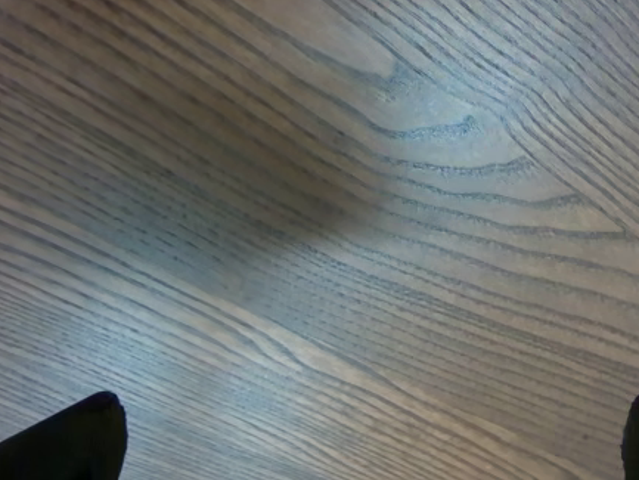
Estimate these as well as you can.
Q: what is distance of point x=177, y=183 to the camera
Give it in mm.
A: 198
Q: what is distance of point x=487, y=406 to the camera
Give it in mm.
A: 245
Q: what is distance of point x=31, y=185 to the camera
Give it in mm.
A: 196
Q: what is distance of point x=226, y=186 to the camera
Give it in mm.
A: 199
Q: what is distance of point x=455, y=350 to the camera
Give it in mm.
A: 232
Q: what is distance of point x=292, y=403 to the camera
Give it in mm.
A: 239
